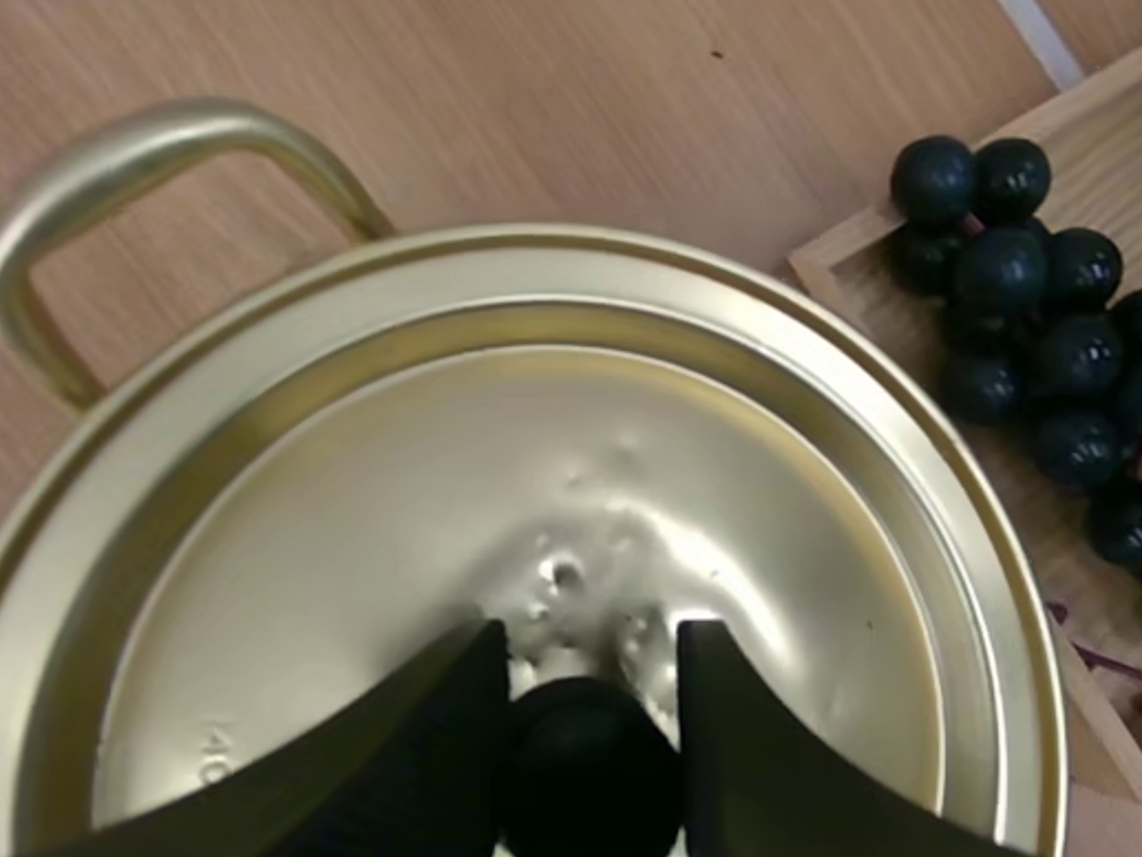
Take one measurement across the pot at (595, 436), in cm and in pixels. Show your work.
True span ~ 14.6 cm
Edge pixels: (35, 482), (983, 480)
Span in pixels = sqrt((983 - 35)**2 + (482 - 480)**2) = 948 px
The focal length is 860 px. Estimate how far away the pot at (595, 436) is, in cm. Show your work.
Depth = focal length * true span / span in pixels = 860 * 14.6 / 948 = 13.2 cm
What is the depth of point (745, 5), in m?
0.242
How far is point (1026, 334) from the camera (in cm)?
20.5
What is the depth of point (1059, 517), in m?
0.233
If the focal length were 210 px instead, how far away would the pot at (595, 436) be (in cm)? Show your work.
Depth = focal length * true span / span in pixels = 210 * 14.6 / 948 = 3.2 cm
